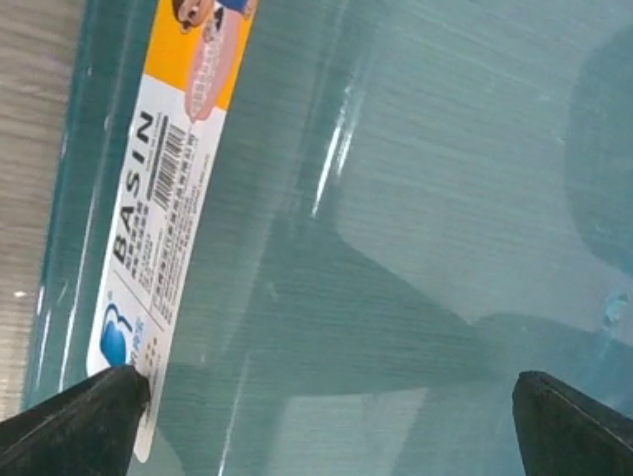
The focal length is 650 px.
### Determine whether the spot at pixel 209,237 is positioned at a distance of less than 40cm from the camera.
Yes.

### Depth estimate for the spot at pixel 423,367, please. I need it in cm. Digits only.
25.6

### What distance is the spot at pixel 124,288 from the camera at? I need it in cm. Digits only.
16.3

